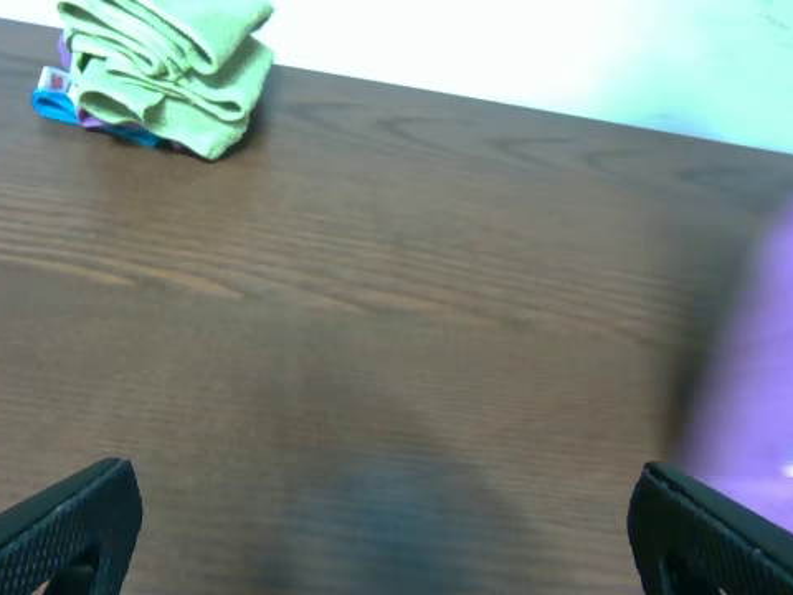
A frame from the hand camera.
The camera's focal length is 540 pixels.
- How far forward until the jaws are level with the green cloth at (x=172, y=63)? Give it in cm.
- 32.5 cm
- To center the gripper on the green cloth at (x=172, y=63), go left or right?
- left
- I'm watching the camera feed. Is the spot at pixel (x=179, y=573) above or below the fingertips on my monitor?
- below
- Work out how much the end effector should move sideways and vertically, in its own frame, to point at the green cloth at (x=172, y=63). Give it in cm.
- 14.2 cm to the left, 5.6 cm up
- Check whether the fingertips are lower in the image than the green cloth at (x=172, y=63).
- yes
